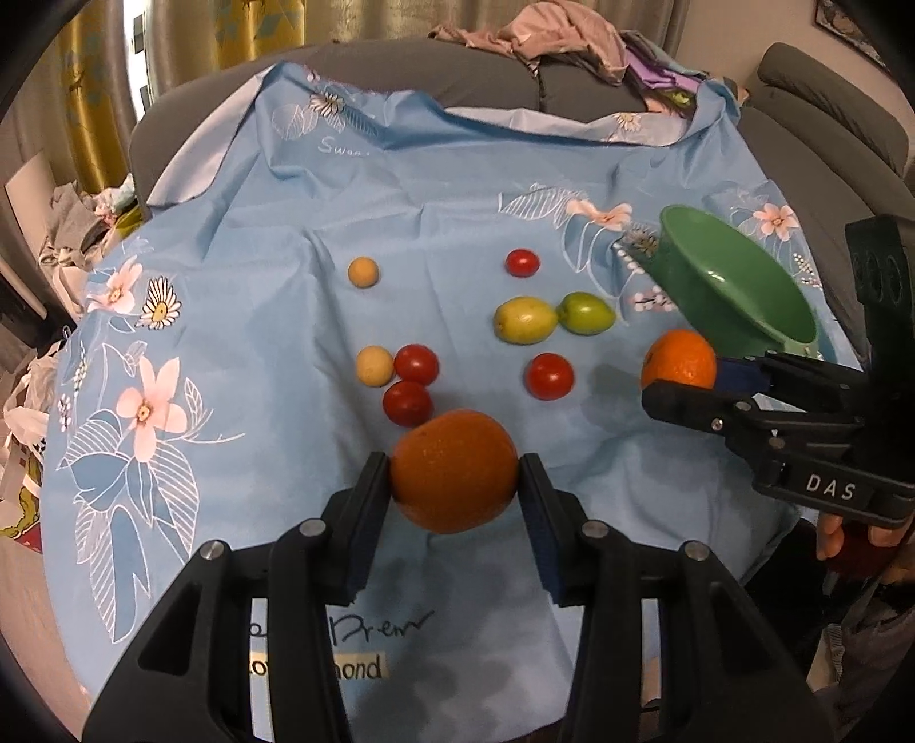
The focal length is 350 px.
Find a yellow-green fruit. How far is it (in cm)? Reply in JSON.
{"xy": [525, 320], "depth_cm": 23.8}
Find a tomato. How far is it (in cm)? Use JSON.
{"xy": [548, 375], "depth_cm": 21.6}
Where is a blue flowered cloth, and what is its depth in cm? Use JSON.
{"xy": [214, 400], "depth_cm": 20.3}
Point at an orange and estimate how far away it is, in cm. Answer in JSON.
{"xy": [681, 357], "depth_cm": 13.2}
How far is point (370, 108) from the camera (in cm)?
39.7
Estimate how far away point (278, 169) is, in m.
0.372
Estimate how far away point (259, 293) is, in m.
0.248
